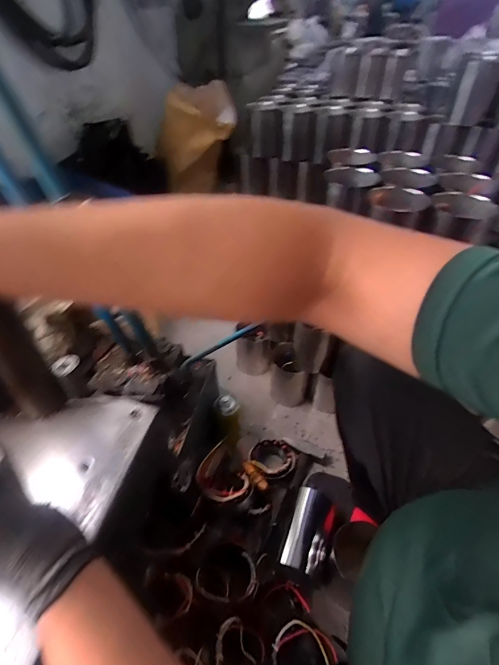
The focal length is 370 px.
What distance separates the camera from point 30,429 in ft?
1.886

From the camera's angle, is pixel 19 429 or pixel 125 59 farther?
pixel 125 59

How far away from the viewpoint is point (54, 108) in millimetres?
1362

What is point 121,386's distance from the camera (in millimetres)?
748

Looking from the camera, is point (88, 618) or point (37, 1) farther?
point (37, 1)

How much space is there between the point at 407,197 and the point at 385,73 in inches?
37.21

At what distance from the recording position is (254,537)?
2.718 ft

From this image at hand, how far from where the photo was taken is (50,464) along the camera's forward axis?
53.9 cm

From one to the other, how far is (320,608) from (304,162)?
55.27 inches

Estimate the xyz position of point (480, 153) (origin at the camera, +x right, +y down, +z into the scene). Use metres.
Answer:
(0.799, -0.618, 1.284)

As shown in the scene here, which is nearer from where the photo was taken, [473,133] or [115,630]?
[115,630]

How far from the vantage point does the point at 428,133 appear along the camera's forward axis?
1.178 metres

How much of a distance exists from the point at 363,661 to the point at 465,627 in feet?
0.615

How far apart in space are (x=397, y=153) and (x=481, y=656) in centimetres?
102.3

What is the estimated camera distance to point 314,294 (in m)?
0.276

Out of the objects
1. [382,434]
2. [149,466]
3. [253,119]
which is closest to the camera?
[382,434]

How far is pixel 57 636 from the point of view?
0.299 metres

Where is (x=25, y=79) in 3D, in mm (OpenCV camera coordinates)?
(-759, -857, 1259)

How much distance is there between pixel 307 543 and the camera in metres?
0.778

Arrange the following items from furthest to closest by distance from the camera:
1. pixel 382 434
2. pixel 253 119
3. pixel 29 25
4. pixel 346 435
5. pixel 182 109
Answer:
pixel 182 109
pixel 253 119
pixel 29 25
pixel 346 435
pixel 382 434

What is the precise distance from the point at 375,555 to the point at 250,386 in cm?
75.4

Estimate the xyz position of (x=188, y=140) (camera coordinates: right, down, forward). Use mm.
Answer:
(-284, -901, 1738)

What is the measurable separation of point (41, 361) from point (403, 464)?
0.568m
